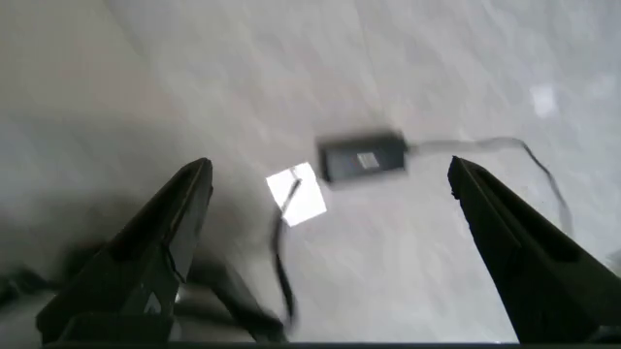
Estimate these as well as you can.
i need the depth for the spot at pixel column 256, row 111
Approximately 0.696 metres.

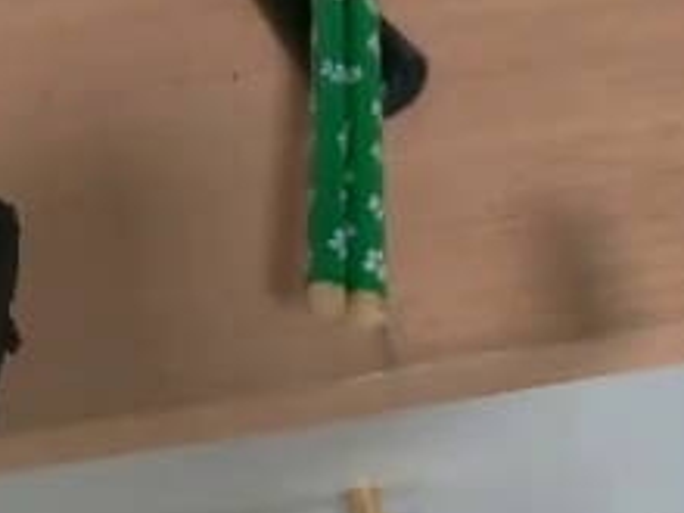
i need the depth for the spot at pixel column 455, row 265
Approximately 0.199 metres.

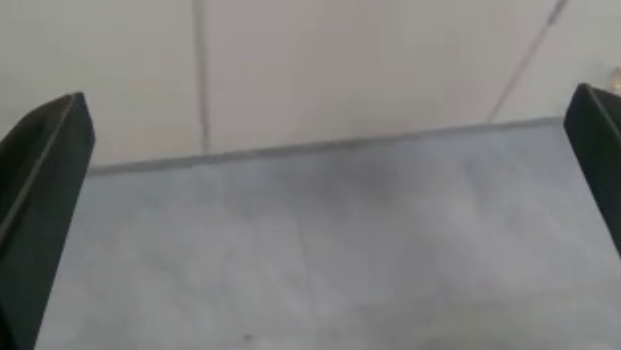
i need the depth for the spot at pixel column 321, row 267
Approximately 0.918 metres.

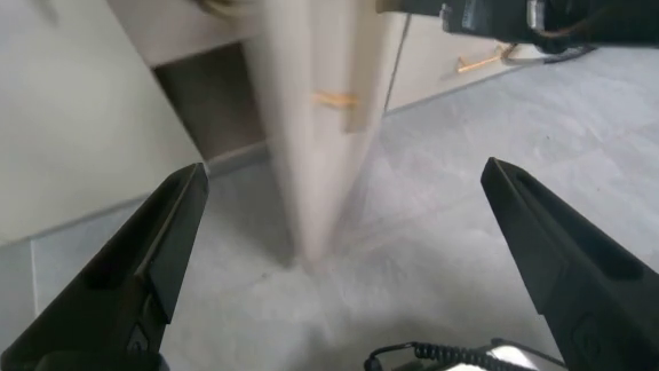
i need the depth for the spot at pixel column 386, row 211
Approximately 0.855 metres.

